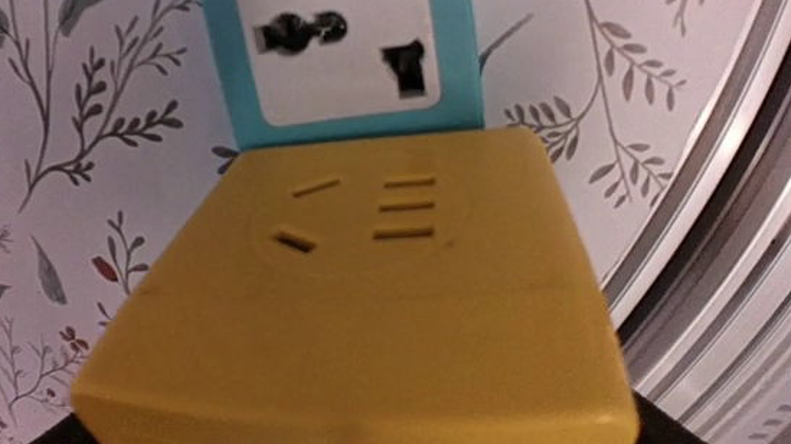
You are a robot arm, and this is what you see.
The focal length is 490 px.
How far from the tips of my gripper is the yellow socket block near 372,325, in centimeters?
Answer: 6 cm
